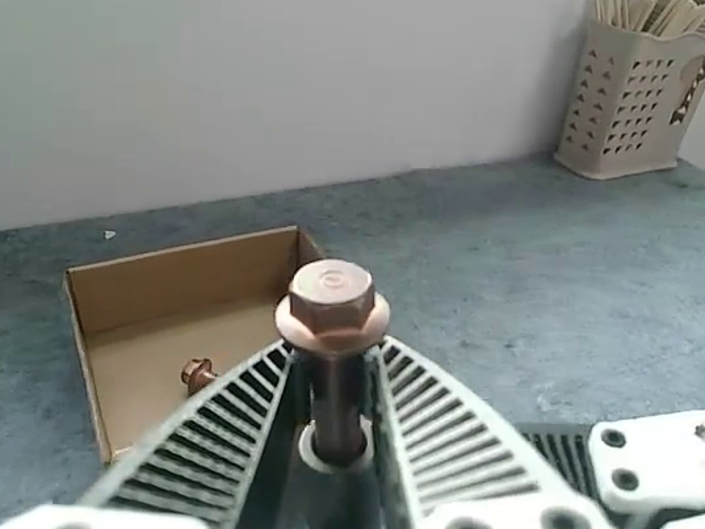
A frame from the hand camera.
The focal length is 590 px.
the spot at [641, 401] camera distance:
378 mm
more distant: the spot at [147, 507] or the spot at [528, 359]:
The spot at [528, 359]
est. distance the spot at [466, 419] to the upright bolt at [332, 310]:
30 mm
distance camera to the upright bolt at [332, 310]:
110 mm
the spot at [466, 419] z-depth:
98 mm
